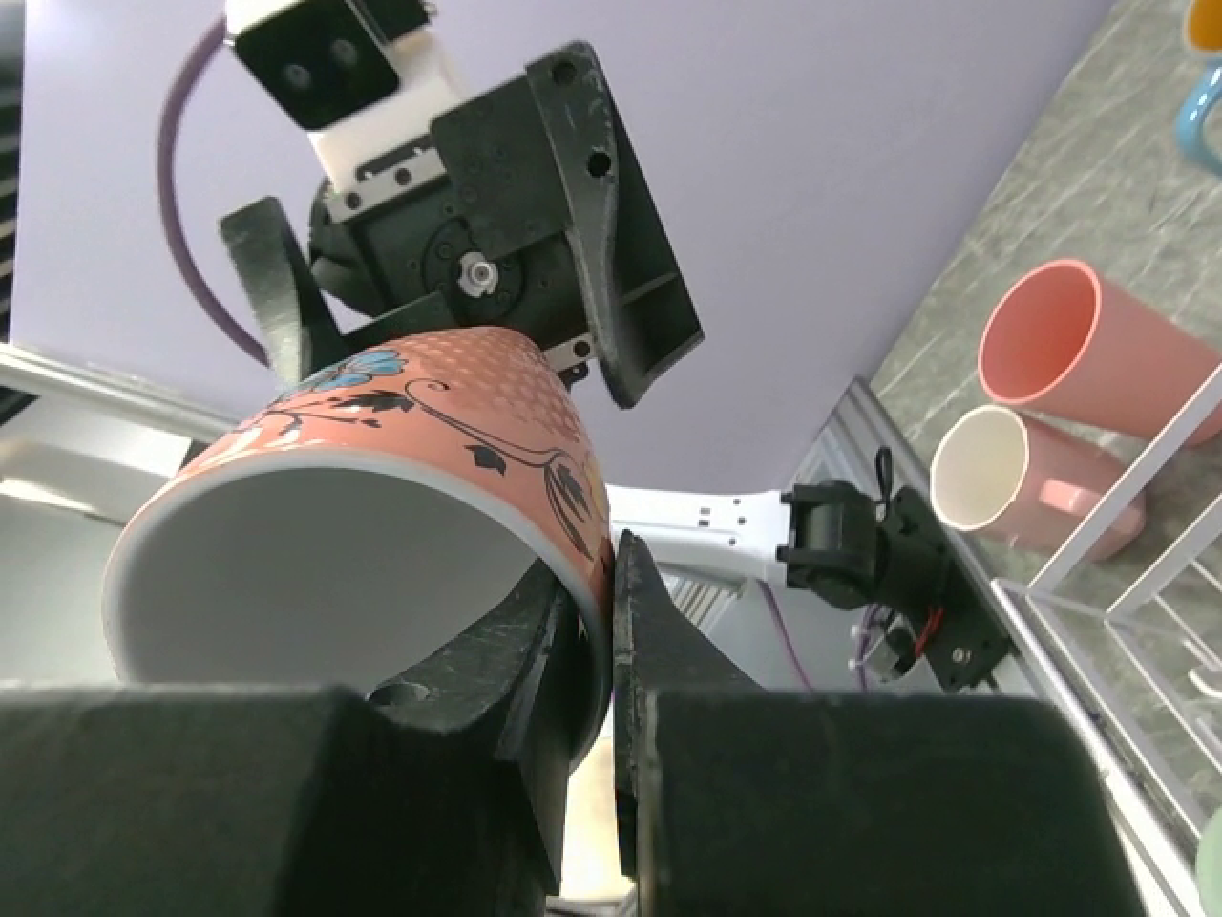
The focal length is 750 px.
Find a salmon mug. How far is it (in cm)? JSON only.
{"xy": [371, 514], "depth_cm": 15.8}
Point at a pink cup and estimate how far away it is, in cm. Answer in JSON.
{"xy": [1135, 373], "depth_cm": 40.8}
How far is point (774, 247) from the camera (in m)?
0.767
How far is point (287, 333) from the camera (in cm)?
23.8
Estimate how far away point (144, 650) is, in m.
0.121
